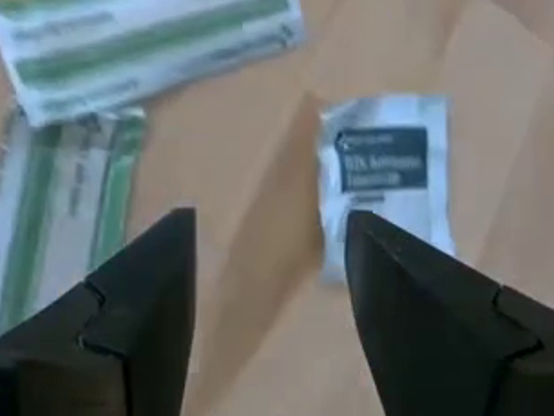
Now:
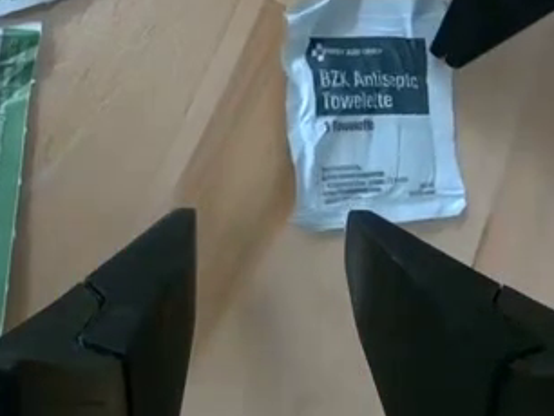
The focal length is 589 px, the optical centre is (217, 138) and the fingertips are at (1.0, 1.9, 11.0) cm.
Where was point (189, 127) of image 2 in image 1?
[242, 196]
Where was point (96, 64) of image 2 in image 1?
[180, 142]
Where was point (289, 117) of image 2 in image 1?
[320, 194]
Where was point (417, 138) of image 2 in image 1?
[418, 208]
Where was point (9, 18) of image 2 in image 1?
[122, 106]
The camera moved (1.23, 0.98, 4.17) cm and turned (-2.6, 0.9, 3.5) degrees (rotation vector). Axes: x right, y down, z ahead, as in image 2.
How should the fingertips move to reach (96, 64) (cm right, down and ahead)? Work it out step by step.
Same point in image 1: (180, 142)
Lens distortion: small
Corrected for the turn = (180, 142) rotated by (2.6, -0.9, -3.5) degrees = (170, 118)
Disparity in x = 170 − 96 = 74 px
Pixels from centre = 170 − 217 = -47 px
Depth = (focal length × move right − pixels from centre × move ahead) ÷ disparity = (589 × 1.23 − (-47) × 4.17) ÷ 74 = (724.47 − (-195.99)) ÷ 74 = 920.46 ÷ 74 = 12.4 cm
Right of the camera = (x − centre x) × depth ÷ focal length = (96 − 217) × 12.4 ÷ 589 = -2.5 cm
Down from the camera = (y − centre y) × depth ÷ focal length = (64 − 138) × 12.4 ÷ 589 = -1.6 cm
Offset = (right, down, depth) − fingertips = (-2.5, -1.6, 12.4) − (1.0, 1.9, 11.0) = (-3.5, -3.5, 1.4) cm
If I closed now, would that point be between the fingertips? no
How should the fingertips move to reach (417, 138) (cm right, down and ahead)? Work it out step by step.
Same point in image 1: (418, 208)
Lens distortion: small
Corrected for the turn = (418, 208) rotated by (2.6, -0.9, -3.5) degrees = (410, 169)
Disparity in y = 169 − 138 = 31 px
Pixels from centre = 169 − 138 = 31 px
Depth = (focal length × move down − pixels from centre × move ahead) ÷ disparity = (589 × 0.98 − 31 × 4.17) ÷ 31 = (577.22 − 129.27) ÷ 31 = 447.95 ÷ 31 = 14.4 cm
Right of the camera = (x − centre x) × depth ÷ focal length = (417 − 217) × 14.4 ÷ 589 = 4.9 cm
Down from the camera = (y − centre y) × depth ÷ focal length = (138 − 138) × 14.4 ÷ 589 = 0.0 cm
Offset = (right, down, depth) − fingertips = (4.9, 0.0, 14.4) − (1.0, 1.9, 11.0) = (3.9, -1.9, 3.4) cm
If I closed now, would that point be between the fingertips? no
